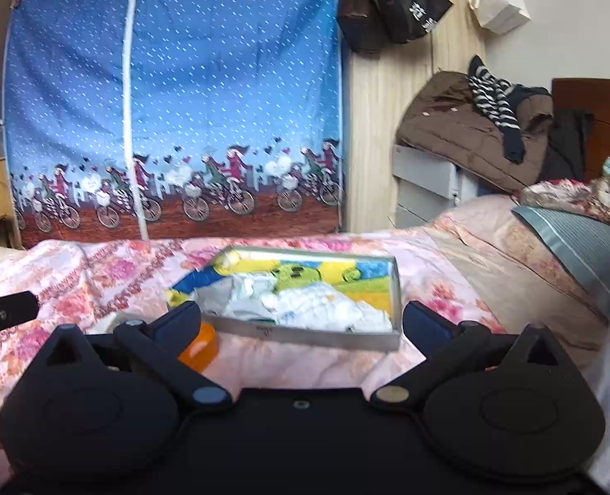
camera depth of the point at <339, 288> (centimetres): 54
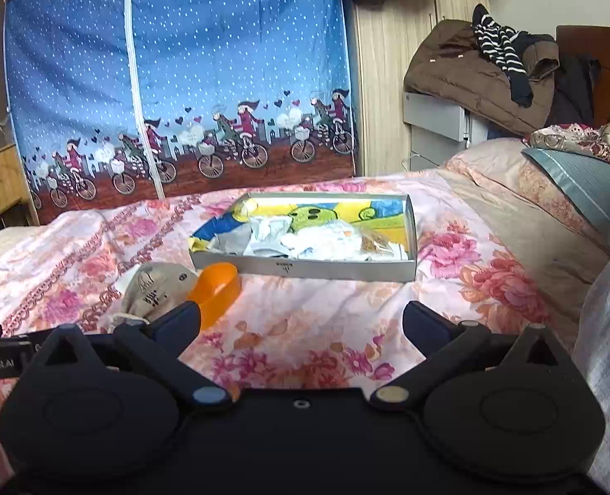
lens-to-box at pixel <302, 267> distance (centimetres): 42
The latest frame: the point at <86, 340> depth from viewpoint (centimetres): 7
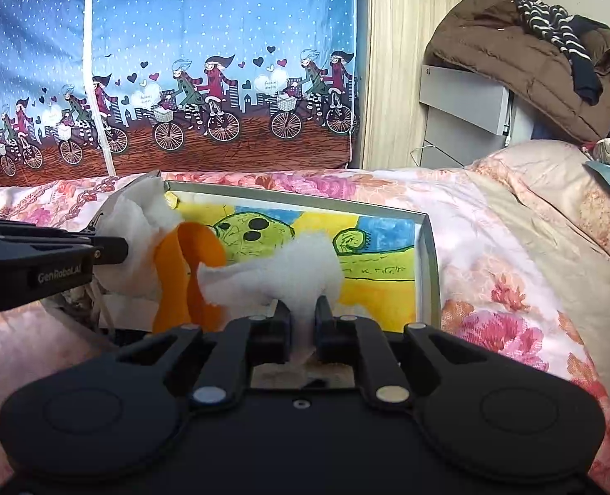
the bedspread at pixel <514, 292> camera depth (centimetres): 23
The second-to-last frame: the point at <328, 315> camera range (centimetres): 37
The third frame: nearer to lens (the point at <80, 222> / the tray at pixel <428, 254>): tray at pixel <428, 254>
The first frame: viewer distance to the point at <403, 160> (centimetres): 111
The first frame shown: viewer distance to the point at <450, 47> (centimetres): 101
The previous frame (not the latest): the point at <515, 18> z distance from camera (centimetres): 76
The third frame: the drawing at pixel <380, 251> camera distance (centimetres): 27
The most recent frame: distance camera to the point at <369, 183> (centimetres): 40
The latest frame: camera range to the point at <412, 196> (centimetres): 37
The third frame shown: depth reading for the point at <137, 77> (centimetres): 72
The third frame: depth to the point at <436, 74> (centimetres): 73
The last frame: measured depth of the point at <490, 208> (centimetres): 36
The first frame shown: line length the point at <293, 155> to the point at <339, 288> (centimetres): 76
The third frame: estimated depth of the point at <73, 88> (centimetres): 67
